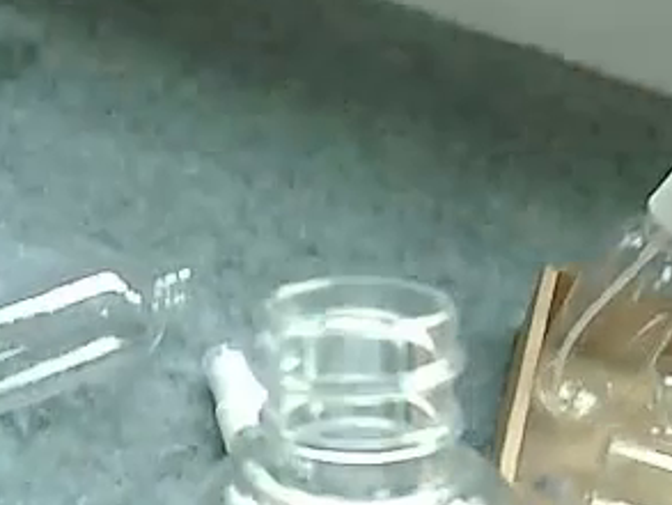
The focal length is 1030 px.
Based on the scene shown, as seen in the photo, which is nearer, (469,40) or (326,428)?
(326,428)

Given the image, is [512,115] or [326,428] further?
[512,115]

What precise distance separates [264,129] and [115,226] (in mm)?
82

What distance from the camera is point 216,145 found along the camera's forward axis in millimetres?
448

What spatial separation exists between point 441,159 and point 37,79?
0.577ft

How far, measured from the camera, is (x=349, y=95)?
1.565 feet

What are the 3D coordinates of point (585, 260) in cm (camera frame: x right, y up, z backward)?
(10.6, -0.3, -43.8)

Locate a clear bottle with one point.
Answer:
(352, 398)

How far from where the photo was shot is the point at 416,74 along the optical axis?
0.491 m

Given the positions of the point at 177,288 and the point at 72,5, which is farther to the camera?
the point at 72,5

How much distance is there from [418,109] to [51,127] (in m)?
0.160

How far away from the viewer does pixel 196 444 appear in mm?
363

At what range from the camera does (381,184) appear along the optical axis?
448 mm

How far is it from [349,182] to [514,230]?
7.3 cm

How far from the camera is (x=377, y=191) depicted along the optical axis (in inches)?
17.54

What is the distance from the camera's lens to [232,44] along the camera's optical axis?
1.594 ft

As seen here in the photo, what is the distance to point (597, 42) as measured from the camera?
1.833 feet

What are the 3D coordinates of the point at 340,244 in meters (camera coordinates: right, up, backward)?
(0.002, 0.003, -0.425)
